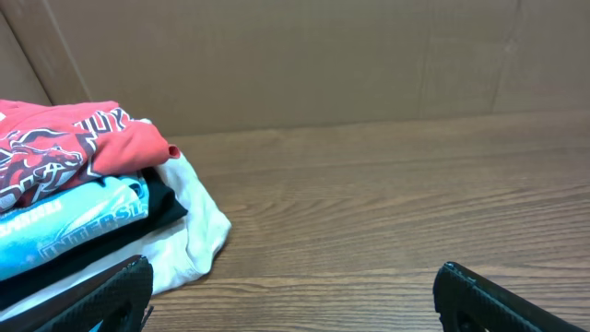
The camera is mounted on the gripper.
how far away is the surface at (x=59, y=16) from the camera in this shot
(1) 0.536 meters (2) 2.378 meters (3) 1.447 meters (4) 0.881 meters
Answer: (1)
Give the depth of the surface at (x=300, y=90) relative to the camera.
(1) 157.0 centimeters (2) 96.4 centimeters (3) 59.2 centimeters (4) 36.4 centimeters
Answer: (3)
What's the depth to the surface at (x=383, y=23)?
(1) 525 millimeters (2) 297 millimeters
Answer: (1)
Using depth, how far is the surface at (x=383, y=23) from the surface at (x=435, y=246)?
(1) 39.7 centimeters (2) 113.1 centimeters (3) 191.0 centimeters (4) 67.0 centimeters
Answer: (1)
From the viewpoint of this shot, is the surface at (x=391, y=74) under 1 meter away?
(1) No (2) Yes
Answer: (2)
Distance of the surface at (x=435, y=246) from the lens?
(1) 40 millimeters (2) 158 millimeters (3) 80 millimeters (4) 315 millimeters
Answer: (4)
